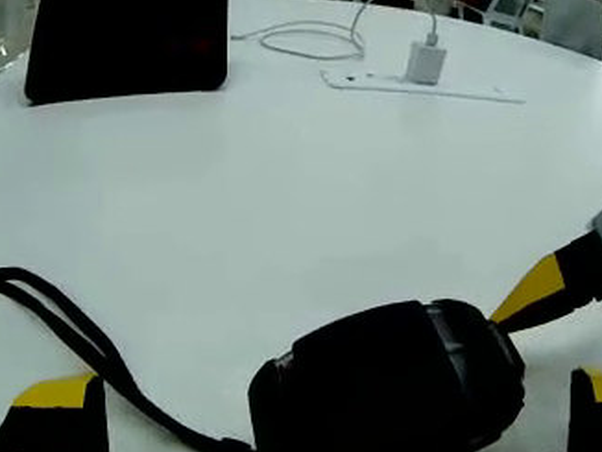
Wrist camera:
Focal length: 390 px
The picture puts point (342, 275) at a depth of twenty-two centimetres.
The estimated depth of point (192, 399) from the camera is sixteen centimetres.
Point (124, 285) appears at a camera distance of twenty centimetres.
Judging by eye, point (205, 104) is thirty-five centimetres from the camera.
Between point (71, 386) and point (508, 216), the distance is twenty-nine centimetres.
Measured point to point, point (192, 399) and point (124, 285) are eight centimetres apart.
The camera sees point (71, 386) at a depth of nine centimetres.
